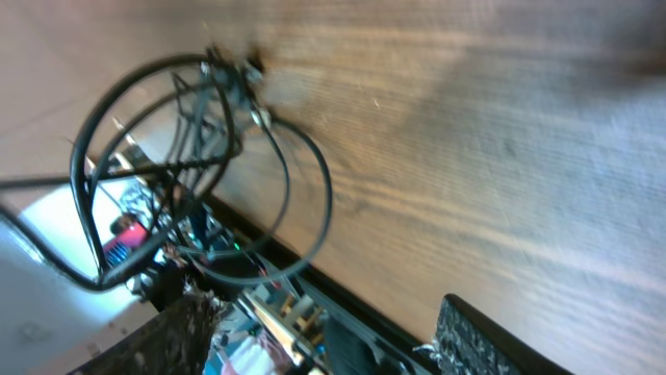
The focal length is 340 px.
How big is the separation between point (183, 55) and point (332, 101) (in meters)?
0.15

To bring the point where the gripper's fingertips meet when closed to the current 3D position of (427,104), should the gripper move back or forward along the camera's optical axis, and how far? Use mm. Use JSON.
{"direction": "forward", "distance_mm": 32}

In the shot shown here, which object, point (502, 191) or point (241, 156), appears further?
point (241, 156)

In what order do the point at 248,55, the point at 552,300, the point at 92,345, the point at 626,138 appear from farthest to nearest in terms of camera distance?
the point at 92,345 → the point at 248,55 → the point at 552,300 → the point at 626,138

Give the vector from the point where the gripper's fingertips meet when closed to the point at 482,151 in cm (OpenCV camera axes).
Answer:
(5.6, -4.7, 2.9)

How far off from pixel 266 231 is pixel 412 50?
36.7cm

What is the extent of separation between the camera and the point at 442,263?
193 mm

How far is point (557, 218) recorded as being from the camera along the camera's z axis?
0.12m

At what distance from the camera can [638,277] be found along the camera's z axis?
112 mm

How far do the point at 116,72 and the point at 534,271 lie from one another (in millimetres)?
544

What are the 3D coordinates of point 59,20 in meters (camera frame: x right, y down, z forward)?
(-0.411, -0.252, 0.509)

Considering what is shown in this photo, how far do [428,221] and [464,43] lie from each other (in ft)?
0.32

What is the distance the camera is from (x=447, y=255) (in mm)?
185

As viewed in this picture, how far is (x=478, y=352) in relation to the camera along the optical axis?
70mm

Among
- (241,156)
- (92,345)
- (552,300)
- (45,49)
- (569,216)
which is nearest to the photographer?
(569,216)

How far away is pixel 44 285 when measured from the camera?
3.06 metres

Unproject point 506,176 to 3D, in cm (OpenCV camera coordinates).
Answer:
(6.5, -0.3, 12.3)

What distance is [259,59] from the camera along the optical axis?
0.620 ft

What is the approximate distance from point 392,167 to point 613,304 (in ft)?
0.34

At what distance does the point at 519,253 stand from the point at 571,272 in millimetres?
19

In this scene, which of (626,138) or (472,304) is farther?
(472,304)

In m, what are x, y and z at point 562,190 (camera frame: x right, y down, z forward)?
(0.077, 0.001, 0.111)

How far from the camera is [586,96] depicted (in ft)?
0.29

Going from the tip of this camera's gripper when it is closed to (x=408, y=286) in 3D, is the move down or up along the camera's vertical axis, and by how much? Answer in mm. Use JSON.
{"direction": "down", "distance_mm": 39}

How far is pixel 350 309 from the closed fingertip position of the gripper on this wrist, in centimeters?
27.8

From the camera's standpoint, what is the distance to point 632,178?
0.09m

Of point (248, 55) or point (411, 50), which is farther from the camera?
point (248, 55)
